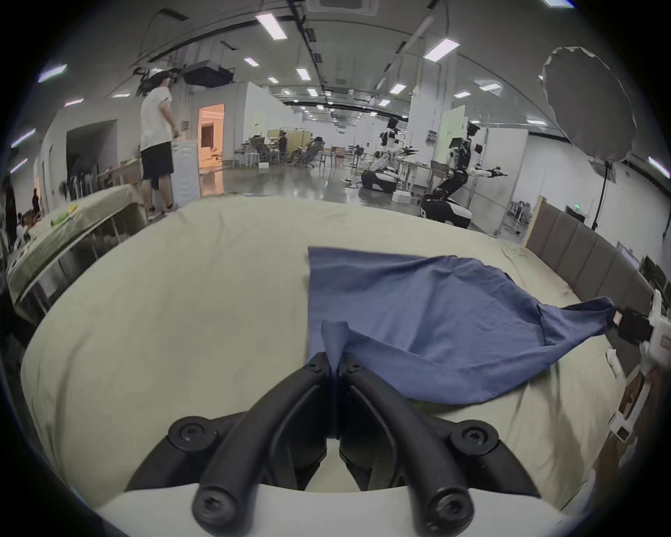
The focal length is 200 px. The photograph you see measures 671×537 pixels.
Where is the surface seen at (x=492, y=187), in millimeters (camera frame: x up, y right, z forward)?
(1291, 2454, 2299)

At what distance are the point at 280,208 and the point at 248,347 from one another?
1.932 ft

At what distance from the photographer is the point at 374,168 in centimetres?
364.3

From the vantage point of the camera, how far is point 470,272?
1.402ft

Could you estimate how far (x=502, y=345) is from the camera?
21.3 cm

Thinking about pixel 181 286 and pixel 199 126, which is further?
pixel 199 126

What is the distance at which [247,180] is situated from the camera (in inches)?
143.39

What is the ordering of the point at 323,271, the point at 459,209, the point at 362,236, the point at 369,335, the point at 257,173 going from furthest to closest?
the point at 257,173, the point at 459,209, the point at 362,236, the point at 323,271, the point at 369,335

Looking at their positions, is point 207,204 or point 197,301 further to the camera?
point 207,204

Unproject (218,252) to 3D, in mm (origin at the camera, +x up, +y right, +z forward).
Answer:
(39, -271, 409)

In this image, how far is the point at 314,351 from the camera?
240 millimetres

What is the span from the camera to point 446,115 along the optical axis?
118.22 inches

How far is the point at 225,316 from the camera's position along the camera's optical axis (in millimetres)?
265

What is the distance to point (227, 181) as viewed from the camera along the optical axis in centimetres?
351.8

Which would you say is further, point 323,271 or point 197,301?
point 323,271

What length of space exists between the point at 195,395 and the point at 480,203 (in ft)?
12.453

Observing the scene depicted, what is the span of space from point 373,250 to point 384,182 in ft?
11.882

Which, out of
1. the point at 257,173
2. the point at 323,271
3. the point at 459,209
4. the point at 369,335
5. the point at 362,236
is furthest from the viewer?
the point at 257,173

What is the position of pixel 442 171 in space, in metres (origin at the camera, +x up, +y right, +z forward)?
(1.779, 1.945, 2.979)

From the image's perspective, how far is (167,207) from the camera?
1.738m

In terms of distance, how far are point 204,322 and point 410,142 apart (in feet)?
21.454

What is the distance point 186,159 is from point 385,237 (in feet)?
8.567

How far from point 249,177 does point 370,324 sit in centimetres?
468.1
